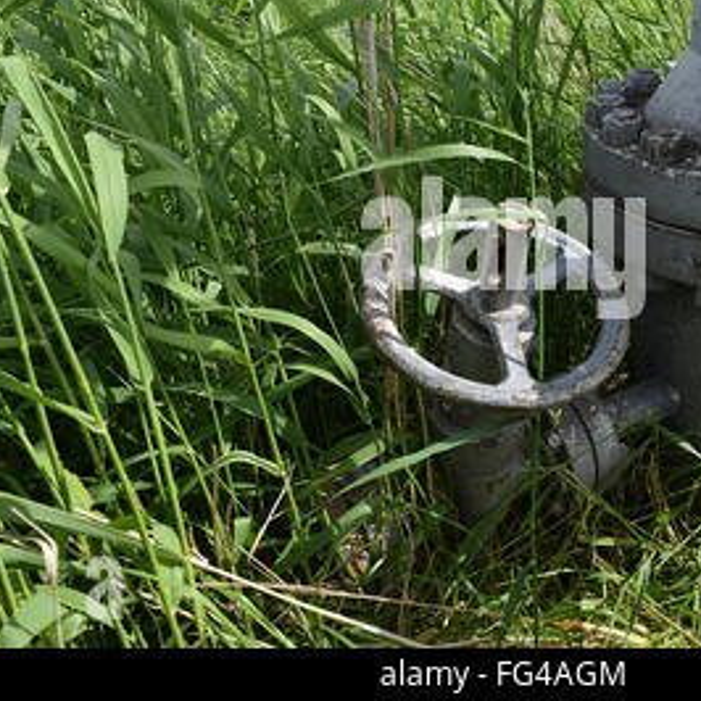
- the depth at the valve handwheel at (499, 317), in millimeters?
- 1800 mm
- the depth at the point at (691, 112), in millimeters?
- 1901 mm
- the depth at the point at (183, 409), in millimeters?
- 1828 mm
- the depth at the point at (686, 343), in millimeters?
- 1972 mm
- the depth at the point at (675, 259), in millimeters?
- 1873 mm
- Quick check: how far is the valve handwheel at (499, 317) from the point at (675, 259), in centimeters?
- 22.9 cm
